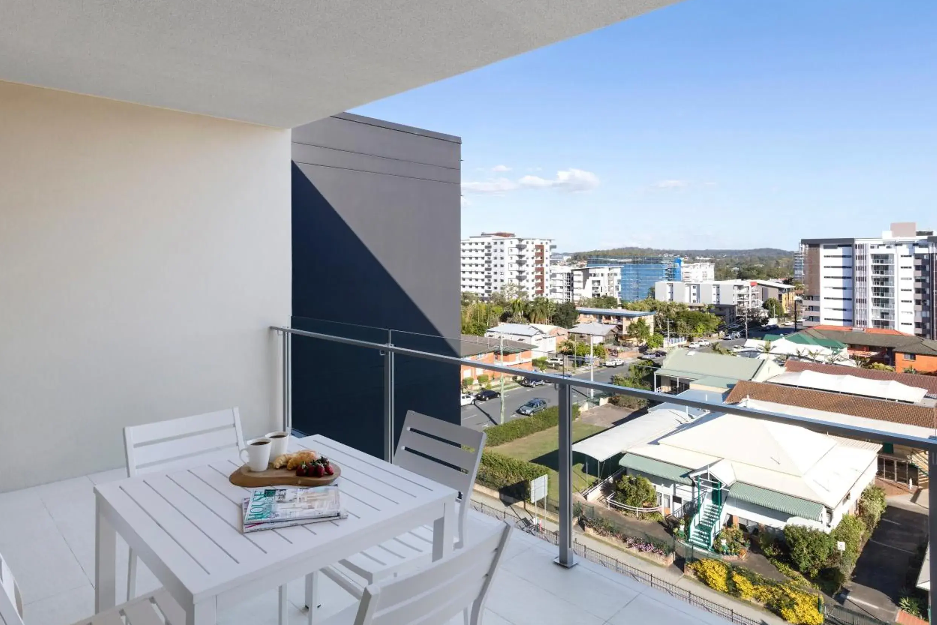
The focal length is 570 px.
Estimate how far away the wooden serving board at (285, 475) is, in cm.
182.9
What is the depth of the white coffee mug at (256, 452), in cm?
188.1
